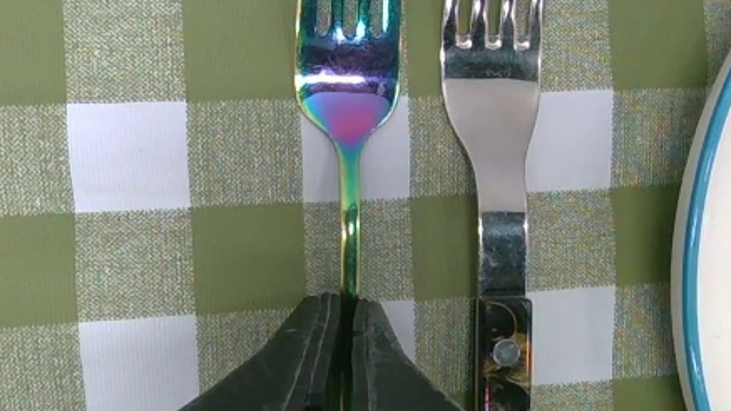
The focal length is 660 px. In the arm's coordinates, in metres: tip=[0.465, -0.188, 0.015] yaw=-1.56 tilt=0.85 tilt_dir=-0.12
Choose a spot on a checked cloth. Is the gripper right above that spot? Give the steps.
Checked cloth: pixel (81, 179)
Spot straight below the gripper: (347, 306)
Offset right in the image ≈ -0.059 m
Offset up in the image ≈ 0.029 m
Image right, in the arm's axes = (cos(yaw), sin(yaw)) = (cos(-1.56), sin(-1.56)) = (0.011, -1.000)
Image up, in the arm's axes = (-sin(yaw), cos(yaw)) = (1.000, 0.011)
Move = offset right × image right + offset up × image up = -0.059 × (0.011, -1.000) + 0.029 × (1.000, 0.011) = (0.028, 0.059) m
New position = tip + move = (0.465, -0.188) + (0.028, 0.059) = (0.493, -0.129) m
Distance to move = √(0.028² + 0.059²) = 0.065 m
Lined up (within 0.02 m)? 0.065 ≥ 0.02, so no
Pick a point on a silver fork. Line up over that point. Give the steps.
Silver fork: pixel (489, 72)
Spot straight below the gripper: (347, 306)
Offset right in the image ≈ 0.033 m
Offset up in the image ≈ 0.054 m
Image right, in the arm's axes = (cos(yaw), sin(yaw)) = (cos(-1.56), sin(-1.56)) = (0.011, -1.000)
Image up, in the arm's axes = (-sin(yaw), cos(yaw)) = (1.000, 0.011)
Move = offset right × image right + offset up × image up = 0.033 × (0.011, -1.000) + 0.054 × (1.000, 0.011) = (0.054, -0.032) m
New position = tip + move = (0.465, -0.188) + (0.054, -0.032) = (0.519, -0.220) m
Distance to move = √(0.054² + (-0.032)²) = 0.063 m
Lined up before moving (within 0.02 m)? 0.063 ≥ 0.02, so no
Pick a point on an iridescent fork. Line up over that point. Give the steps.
Iridescent fork: pixel (345, 67)
Spot straight below the gripper: (347, 306)
Offset right in the image ≈ 0.000 m
Offset up in the image ≈ 0.054 m
Image right, in the arm's axes = (cos(yaw), sin(yaw)) = (cos(-1.56), sin(-1.56)) = (0.011, -1.000)
Image up, in the arm's axes = (-sin(yaw), cos(yaw)) = (1.000, 0.011)
Move = offset right × image right + offset up × image up = 0.000 × (0.011, -1.000) + 0.054 × (1.000, 0.011) = (0.054, 0.001) m
New position = tip + move = (0.465, -0.188) + (0.054, 0.001) = (0.519, -0.187) m
Distance to move = √(0.054² + 0.001²) = 0.054 m
Lined up before moving (within 0.02 m)? 0.054 ≥ 0.02, so no
